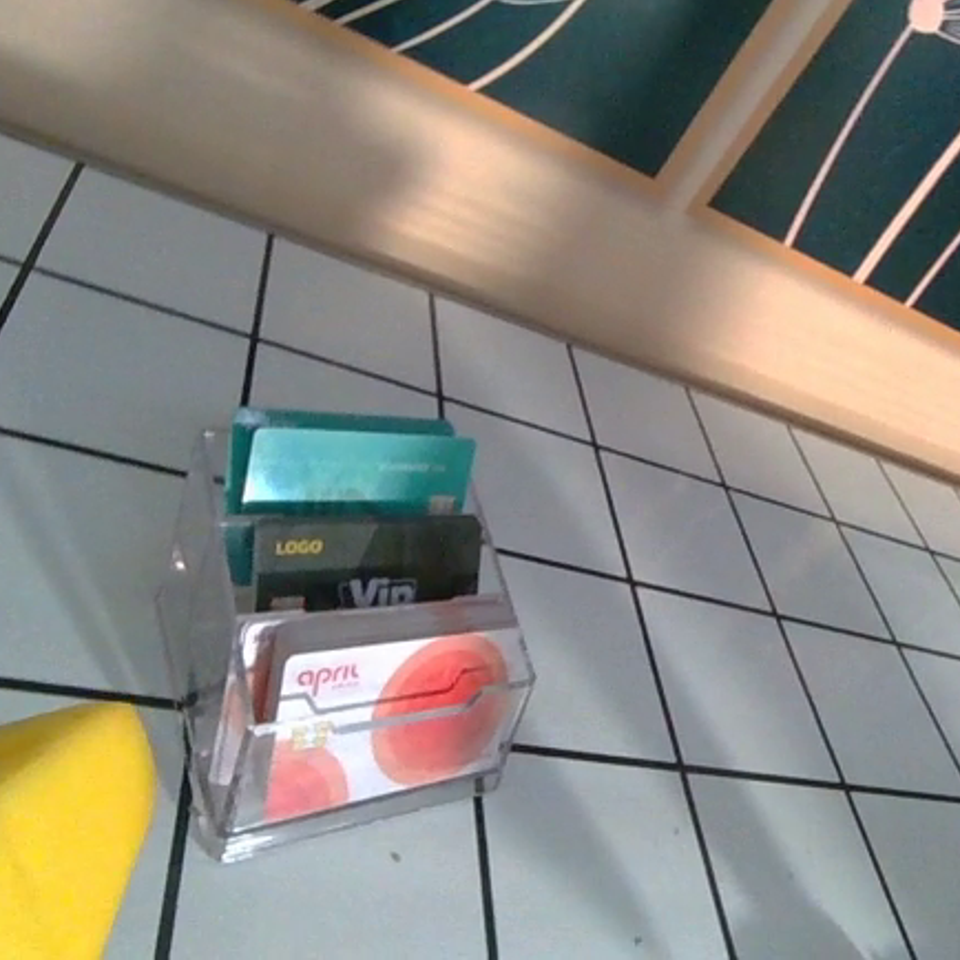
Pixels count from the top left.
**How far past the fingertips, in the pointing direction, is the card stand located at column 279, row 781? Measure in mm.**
117mm

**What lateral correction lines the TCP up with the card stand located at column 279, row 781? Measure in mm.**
88mm to the left

